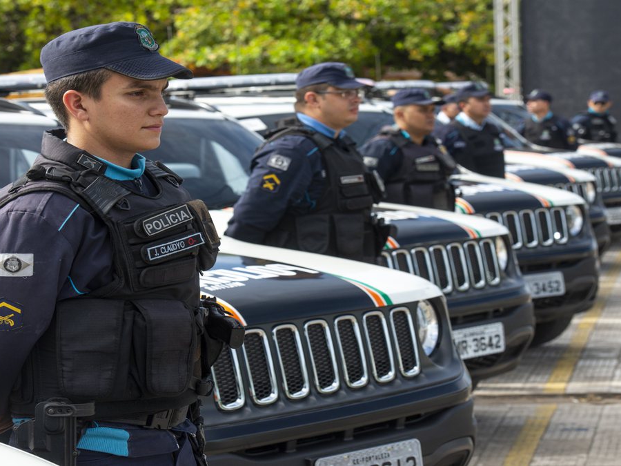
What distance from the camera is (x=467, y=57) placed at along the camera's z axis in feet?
88.8

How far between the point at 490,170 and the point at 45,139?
7.51 m

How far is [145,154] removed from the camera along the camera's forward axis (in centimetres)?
581

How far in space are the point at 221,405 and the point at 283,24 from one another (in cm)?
1949

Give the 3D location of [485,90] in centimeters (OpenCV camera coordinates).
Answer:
(144, -117, 972)

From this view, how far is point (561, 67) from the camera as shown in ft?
73.3

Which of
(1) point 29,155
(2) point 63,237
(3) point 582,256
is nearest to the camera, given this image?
(2) point 63,237

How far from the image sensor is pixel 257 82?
8.33 m

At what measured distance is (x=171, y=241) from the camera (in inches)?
99.9

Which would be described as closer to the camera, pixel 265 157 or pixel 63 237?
pixel 63 237

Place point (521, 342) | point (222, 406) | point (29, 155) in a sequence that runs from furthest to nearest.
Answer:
point (521, 342), point (29, 155), point (222, 406)

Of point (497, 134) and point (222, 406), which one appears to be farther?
point (497, 134)

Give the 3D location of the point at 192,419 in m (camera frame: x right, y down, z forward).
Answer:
(-0.28, 0.45, 2.80)

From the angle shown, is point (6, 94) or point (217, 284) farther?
point (6, 94)

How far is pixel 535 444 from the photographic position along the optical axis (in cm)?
604

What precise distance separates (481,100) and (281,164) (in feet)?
15.5

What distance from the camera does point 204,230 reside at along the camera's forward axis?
265 cm

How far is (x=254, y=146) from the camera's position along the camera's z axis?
20.4ft

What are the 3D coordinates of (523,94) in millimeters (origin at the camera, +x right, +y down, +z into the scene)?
(4118, -2684, 22806)

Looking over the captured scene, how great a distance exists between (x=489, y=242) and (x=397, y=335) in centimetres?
228

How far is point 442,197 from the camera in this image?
755cm

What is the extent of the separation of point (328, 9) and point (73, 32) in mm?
20827

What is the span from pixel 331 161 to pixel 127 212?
3052mm
